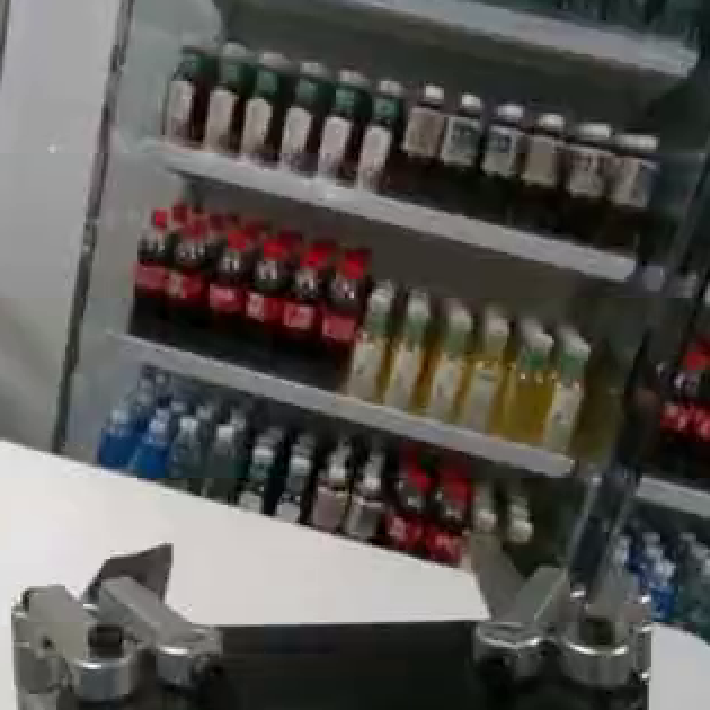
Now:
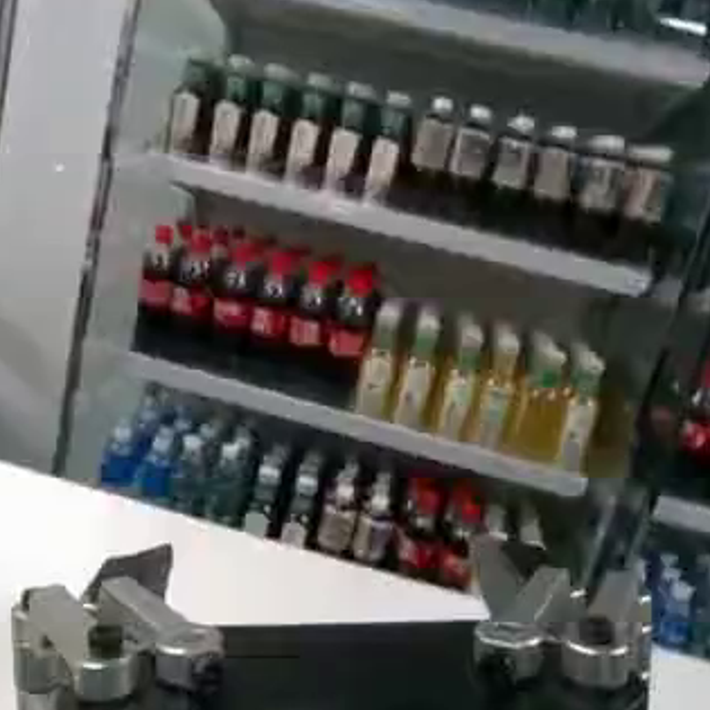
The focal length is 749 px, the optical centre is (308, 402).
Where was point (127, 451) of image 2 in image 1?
[124, 433]
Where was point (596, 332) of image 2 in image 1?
[582, 317]
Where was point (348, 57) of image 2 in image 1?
[341, 45]
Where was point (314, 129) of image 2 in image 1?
[307, 116]
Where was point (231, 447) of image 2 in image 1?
[226, 429]
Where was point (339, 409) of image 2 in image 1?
[330, 391]
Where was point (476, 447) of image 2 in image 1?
[465, 428]
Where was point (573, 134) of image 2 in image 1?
[562, 121]
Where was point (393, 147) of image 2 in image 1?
[385, 134]
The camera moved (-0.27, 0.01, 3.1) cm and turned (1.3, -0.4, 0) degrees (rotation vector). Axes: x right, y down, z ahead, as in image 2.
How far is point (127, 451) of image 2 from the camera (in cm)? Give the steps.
In image 1: (124, 433)
Lens distortion: small
Corrected for the turn = (124, 433) rotated by (-1.3, 0.4, 0) degrees = (129, 450)
Parallax in x = 129 - 127 = 2 px, too small to triangulate
Depth by eye ≈ 144.0 cm
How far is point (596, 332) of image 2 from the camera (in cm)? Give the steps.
In image 1: (582, 317)
Lens distortion: small
Corrected for the turn = (582, 317) rotated by (-1.3, 0.4, 0) degrees = (587, 334)
Parallax in x = 587 - 596 = -9 px, too small to triangulate
Depth by eye ≈ 150.1 cm
